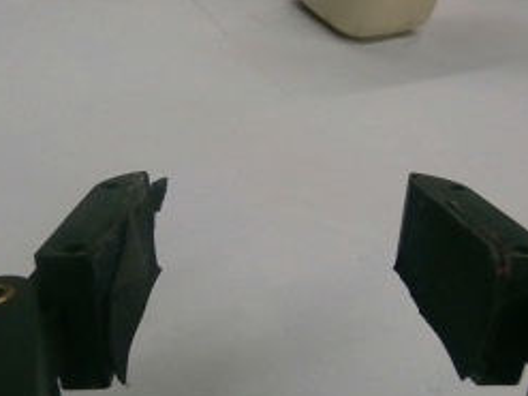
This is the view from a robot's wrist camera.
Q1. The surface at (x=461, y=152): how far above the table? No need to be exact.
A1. Its height is 0.00 m.

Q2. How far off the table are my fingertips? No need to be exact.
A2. I'd estimate 0.06 m.

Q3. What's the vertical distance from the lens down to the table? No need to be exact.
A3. The camera is at 0.13 m.

